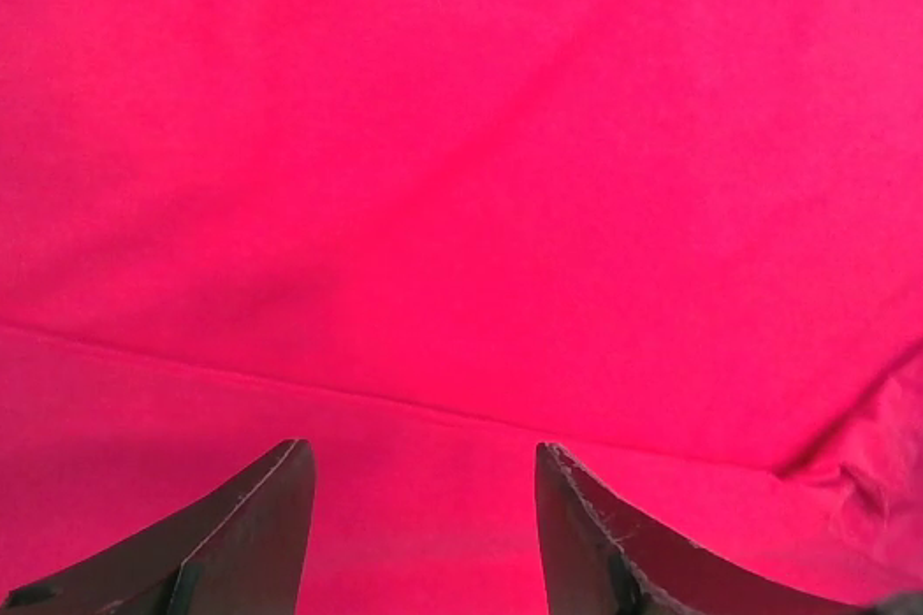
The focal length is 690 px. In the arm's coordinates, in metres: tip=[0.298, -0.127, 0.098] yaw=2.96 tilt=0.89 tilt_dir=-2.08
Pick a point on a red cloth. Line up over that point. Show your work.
Red cloth: pixel (422, 195)
Going straight down, the gripper lands at: (336, 413)
Gap right in the image: about 0.029 m
Gap up in the image: about 0.074 m
Image right, in the arm's axes = (cos(yaw), sin(yaw)) = (cos(2.96), sin(2.96)) = (-0.984, 0.181)
Image up, in the arm's axes = (-sin(yaw), cos(yaw)) = (-0.181, -0.984)
Move = gap right * image right + gap up * image up = 0.029 * (-0.984, 0.181) + 0.074 * (-0.181, -0.984) = (-0.042, -0.068) m
Goal = tip + move = (0.298, -0.127) + (-0.042, -0.068) = (0.256, -0.195) m
Distance to move = sqrt((-0.042)^2 + (-0.068)^2) = 0.080 m
Lined up already (within 0.02 m)? 0.080 >= 0.02, so no
